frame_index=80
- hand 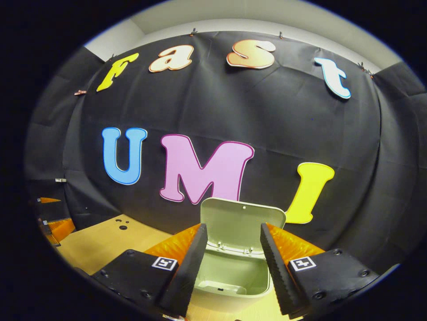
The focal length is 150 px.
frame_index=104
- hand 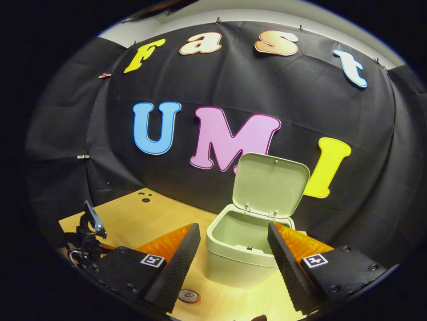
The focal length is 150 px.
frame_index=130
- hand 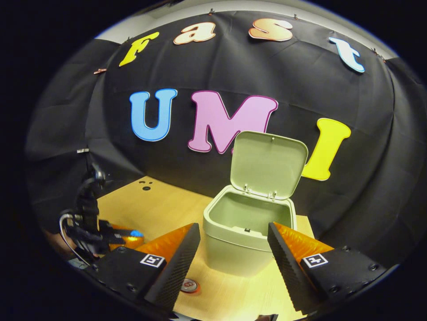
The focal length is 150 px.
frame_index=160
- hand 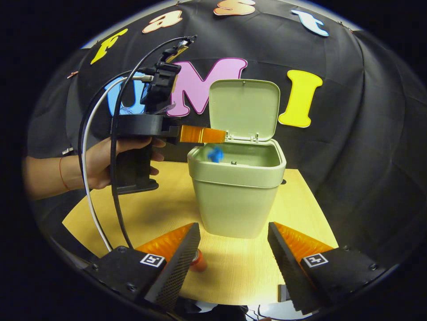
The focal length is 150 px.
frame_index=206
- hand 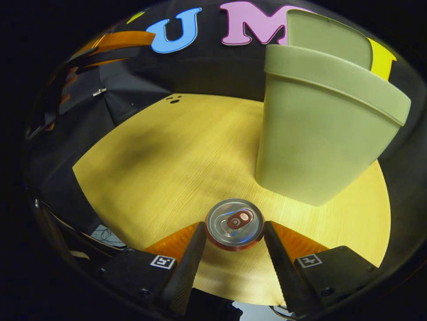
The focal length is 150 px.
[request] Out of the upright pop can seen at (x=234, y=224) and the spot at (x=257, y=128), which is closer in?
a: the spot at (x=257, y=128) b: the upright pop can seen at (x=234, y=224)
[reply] b: the upright pop can seen at (x=234, y=224)
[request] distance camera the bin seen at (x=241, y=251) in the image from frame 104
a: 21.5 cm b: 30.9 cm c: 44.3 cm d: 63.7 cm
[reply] a: 21.5 cm
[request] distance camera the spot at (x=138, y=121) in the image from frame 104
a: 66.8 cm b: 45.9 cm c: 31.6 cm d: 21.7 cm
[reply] a: 66.8 cm
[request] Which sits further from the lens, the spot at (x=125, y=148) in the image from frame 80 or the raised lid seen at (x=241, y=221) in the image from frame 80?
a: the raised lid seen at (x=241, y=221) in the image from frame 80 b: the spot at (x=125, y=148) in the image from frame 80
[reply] b: the spot at (x=125, y=148) in the image from frame 80
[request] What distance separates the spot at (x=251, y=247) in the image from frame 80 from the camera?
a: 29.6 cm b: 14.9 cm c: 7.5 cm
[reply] a: 29.6 cm
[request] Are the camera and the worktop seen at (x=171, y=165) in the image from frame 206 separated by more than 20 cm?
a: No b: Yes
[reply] b: Yes
